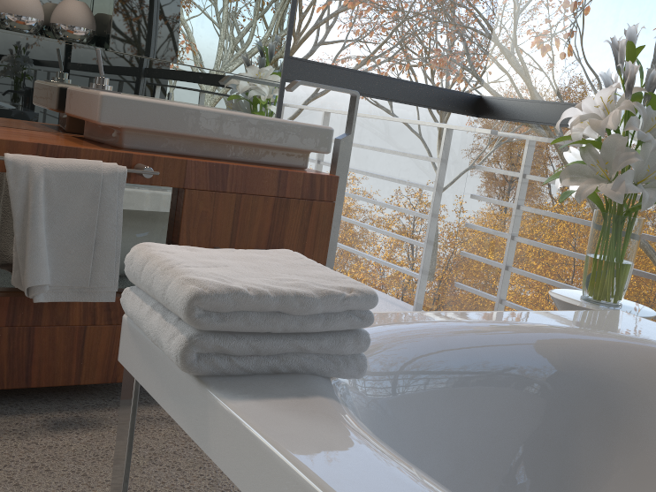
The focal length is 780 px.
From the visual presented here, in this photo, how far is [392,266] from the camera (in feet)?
27.7

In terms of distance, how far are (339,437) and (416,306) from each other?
7515mm

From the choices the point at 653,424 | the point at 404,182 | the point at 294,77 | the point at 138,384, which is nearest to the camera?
the point at 138,384

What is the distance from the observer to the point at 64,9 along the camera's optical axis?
2.45 meters

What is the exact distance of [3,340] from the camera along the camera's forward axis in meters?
2.05

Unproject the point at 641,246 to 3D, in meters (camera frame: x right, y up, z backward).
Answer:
(5.94, -0.02, -14.66)

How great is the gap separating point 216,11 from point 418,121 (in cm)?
612

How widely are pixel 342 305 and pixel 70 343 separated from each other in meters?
1.25

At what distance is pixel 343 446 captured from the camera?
91 cm

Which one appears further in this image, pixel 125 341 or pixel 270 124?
pixel 270 124

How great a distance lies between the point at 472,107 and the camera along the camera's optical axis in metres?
3.35

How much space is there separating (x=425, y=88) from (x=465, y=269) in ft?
177

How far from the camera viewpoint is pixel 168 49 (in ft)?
8.44

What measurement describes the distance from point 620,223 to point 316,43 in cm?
2344

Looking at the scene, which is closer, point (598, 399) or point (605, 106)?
point (598, 399)

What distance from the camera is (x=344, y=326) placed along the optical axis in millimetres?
1152

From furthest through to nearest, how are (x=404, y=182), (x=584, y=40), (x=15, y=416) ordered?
(x=404, y=182) → (x=584, y=40) → (x=15, y=416)

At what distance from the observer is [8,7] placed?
2.36 m

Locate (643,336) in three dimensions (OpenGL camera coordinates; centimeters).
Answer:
(72, -20, -175)

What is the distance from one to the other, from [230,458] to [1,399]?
1415 mm

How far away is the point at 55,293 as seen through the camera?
6.59ft

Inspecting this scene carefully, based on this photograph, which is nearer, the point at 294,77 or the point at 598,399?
the point at 598,399

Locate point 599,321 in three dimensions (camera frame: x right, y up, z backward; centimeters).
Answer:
(65, -18, -184)
